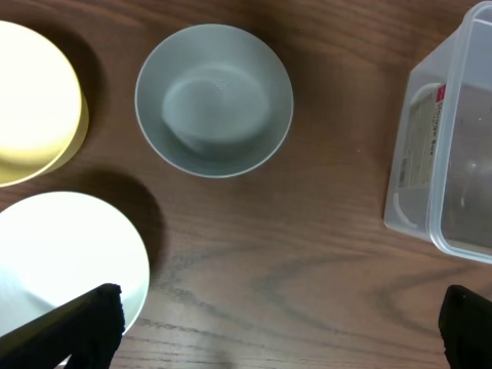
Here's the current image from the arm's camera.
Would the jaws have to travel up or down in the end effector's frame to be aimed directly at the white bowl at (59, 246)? down
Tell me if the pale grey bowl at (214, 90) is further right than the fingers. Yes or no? No.
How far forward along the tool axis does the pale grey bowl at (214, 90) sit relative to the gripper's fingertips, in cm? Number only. 23.5
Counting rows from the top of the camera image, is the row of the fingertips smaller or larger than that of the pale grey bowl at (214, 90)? Larger.
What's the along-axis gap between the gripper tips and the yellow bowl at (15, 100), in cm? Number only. 20.5
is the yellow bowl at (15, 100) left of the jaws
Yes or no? Yes.
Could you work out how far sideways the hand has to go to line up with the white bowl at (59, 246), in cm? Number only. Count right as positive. -17.8
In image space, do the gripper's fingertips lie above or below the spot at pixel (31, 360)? Above.
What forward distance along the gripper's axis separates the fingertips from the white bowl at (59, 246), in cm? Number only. 15.1
